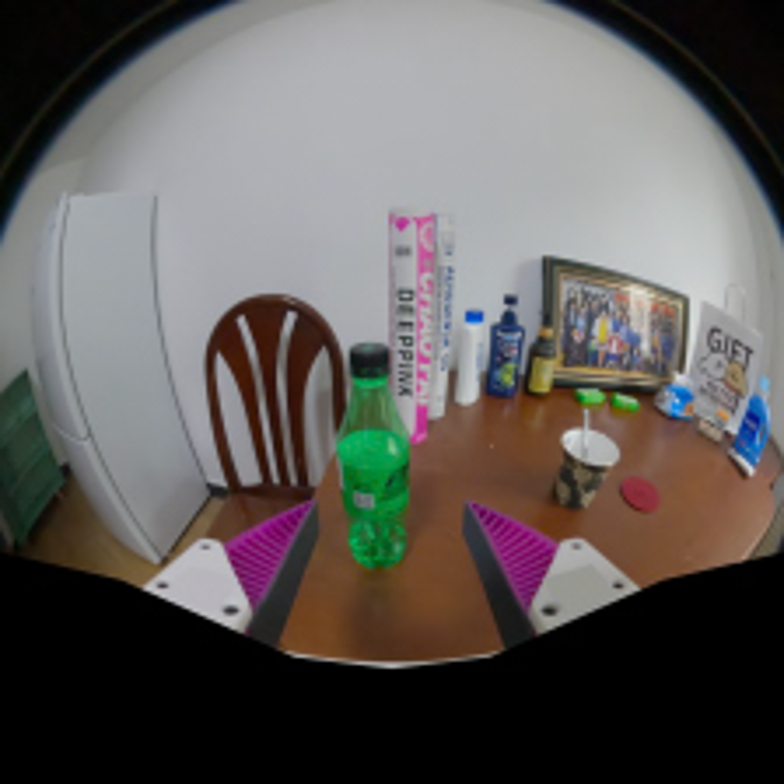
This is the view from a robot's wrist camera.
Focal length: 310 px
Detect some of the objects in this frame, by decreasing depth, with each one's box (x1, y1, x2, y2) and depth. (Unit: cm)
wooden chair: [206, 294, 346, 539], 74.3 cm
framed group photo: [542, 256, 690, 392], 70.4 cm
brown bottle: [525, 318, 556, 396], 66.5 cm
dark blue pump bottle: [486, 294, 525, 399], 64.6 cm
white bottle: [455, 312, 483, 406], 62.0 cm
pink and white box: [388, 210, 434, 444], 39.8 cm
patterned paper cup: [553, 427, 620, 508], 38.5 cm
green plastic bottle: [336, 343, 410, 570], 24.0 cm

